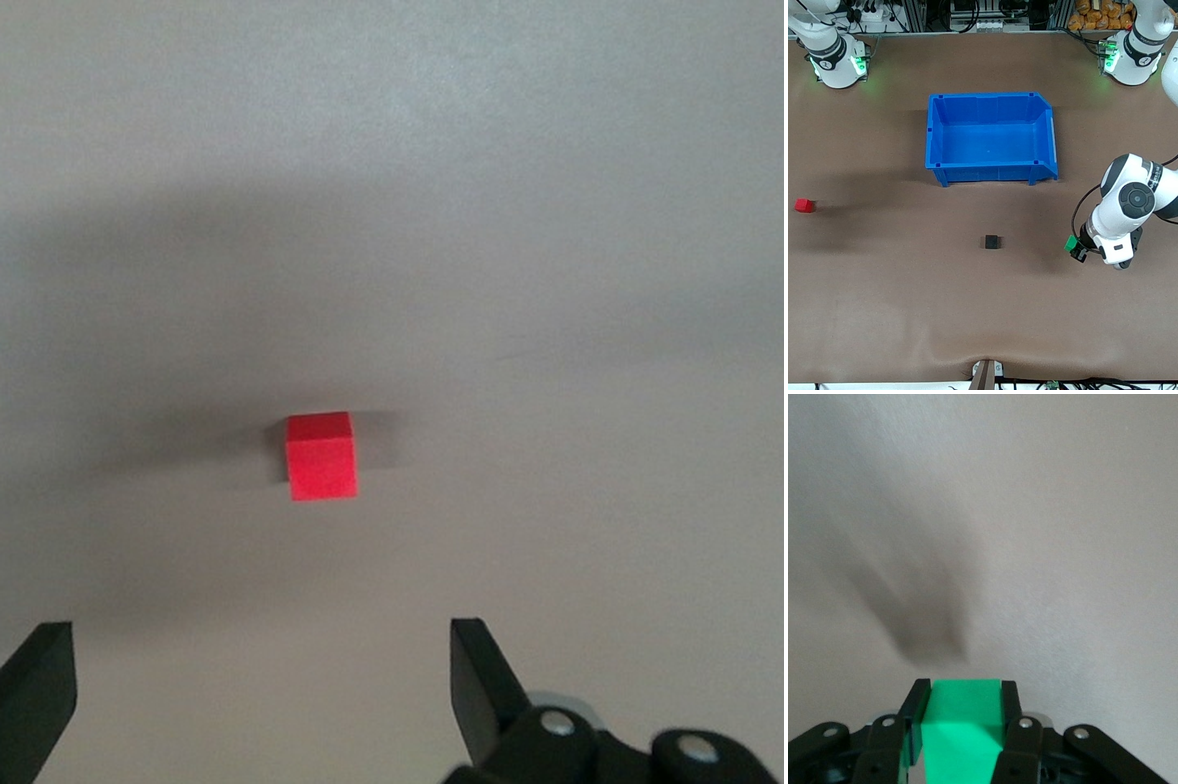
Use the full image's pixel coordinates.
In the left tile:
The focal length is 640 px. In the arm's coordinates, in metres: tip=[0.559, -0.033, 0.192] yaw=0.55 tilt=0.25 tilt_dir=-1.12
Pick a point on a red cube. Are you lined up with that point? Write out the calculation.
Red cube: pixel (321, 453)
Spot straight below the gripper: (290, 377)
Error right in the image ≈ 0.018 m
Error up in the image ≈ -0.031 m
Image right, in the arm's axes = (cos(yaw), sin(yaw)) = (cos(0.55), sin(0.55)) = (0.853, 0.523)
Image up, in the arm's axes = (-sin(yaw), cos(yaw)) = (-0.523, 0.853)
Move = error right * image right + error up * image up = 0.018 * (0.853, 0.523) + (-0.031) * (-0.523, 0.853) = (0.032, -0.017) m
New position = tip + move = (0.559, -0.033) + (0.032, -0.017) = (0.591, -0.050) m
Length of the move = sqrt(0.032^2 + (-0.017)^2) = 0.036 m
Lined up (within 0.02 m)? 0.036 >= 0.02, so no
